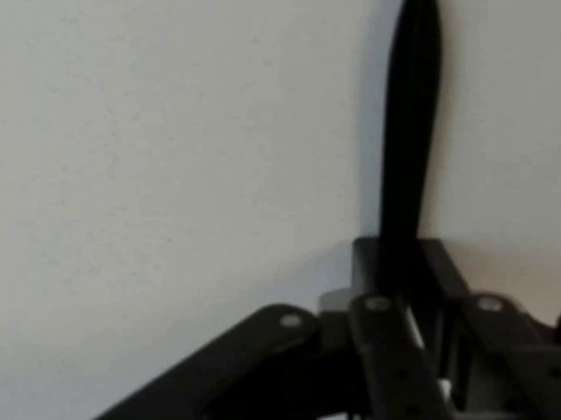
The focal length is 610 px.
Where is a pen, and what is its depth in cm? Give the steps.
Location: (411, 104)
Endpoints: (383, 127), (432, 132)
Size in pixels = sqrt((432 - 383)^2 + (132 - 127)^2) = 49 px
Real size: about 1.2 cm
Depth = focal length * real size / size in pixels = 610 * 1.2 / 49 = 14.9 cm
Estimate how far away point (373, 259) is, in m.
0.154
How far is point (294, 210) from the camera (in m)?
0.168
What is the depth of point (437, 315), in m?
0.143
